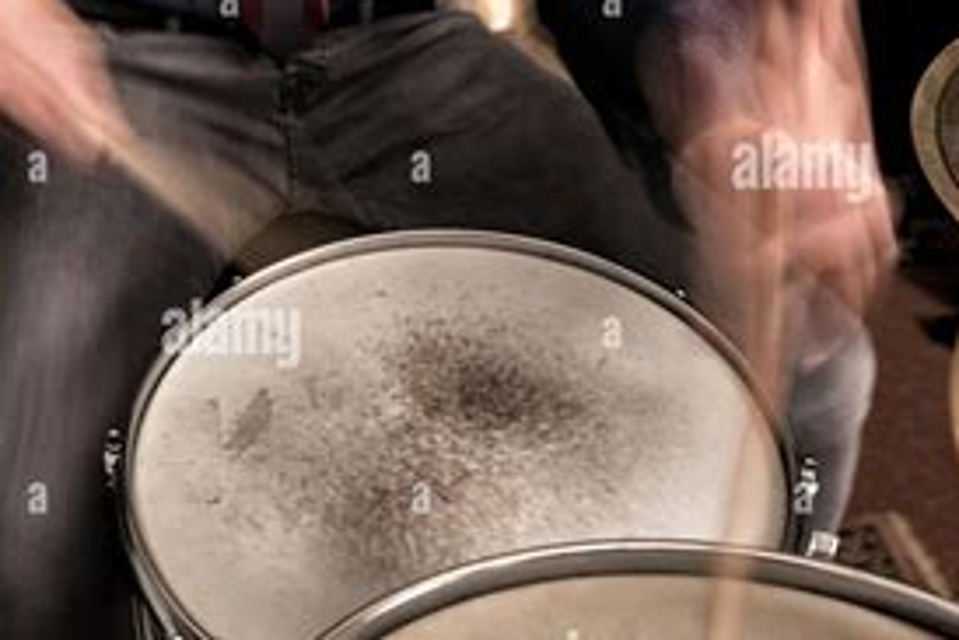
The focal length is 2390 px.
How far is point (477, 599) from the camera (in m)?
1.162
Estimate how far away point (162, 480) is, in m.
1.305
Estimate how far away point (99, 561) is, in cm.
147.1
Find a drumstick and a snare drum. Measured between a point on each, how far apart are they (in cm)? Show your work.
Drumstick: pixel (733, 564), depth ≈ 115.8 cm
Snare drum: pixel (414, 442), depth ≈ 132.8 cm
Gap in the image plane ≈ 15.2 cm
Depth gap = 132.8 - 115.8 = 17.0 cm
Straight-line distance = √(gap in the image plane² + depth gap²) = √(15.2² + 17.0²) = 22.8 cm
